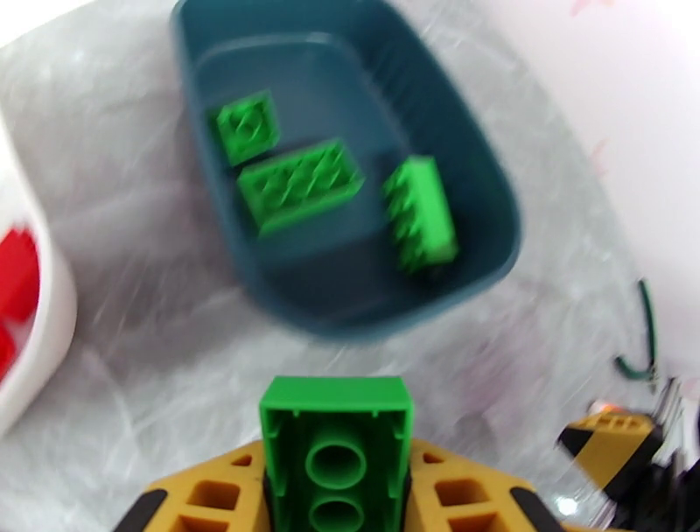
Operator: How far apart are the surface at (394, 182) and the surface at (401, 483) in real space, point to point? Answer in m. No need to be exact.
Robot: About 0.18 meters
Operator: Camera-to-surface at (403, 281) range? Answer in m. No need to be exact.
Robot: About 0.23 meters
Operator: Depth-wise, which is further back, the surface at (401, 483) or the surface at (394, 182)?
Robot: The surface at (394, 182)
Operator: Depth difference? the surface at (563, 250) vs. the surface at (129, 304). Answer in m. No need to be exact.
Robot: About 0.12 meters
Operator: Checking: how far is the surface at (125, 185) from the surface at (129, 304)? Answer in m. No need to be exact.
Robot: About 0.07 meters
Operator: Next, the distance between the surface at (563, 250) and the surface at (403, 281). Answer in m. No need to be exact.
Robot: About 0.19 meters
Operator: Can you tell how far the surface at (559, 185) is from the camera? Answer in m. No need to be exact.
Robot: About 0.32 meters
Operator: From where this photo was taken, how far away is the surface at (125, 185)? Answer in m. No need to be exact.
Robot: About 0.19 meters
